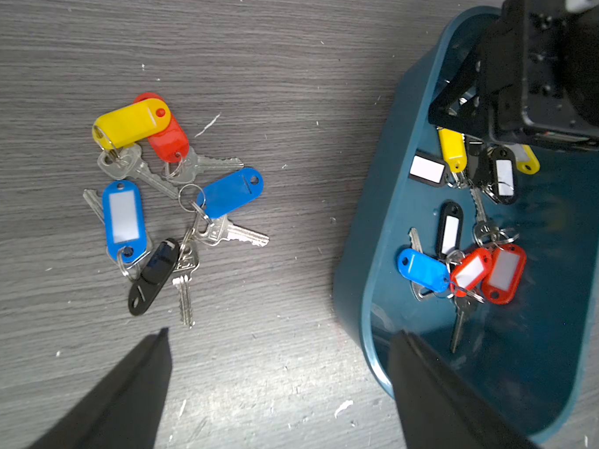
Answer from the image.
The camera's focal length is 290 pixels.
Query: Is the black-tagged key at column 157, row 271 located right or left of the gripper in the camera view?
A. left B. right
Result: A
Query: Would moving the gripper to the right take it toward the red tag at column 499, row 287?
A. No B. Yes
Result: B
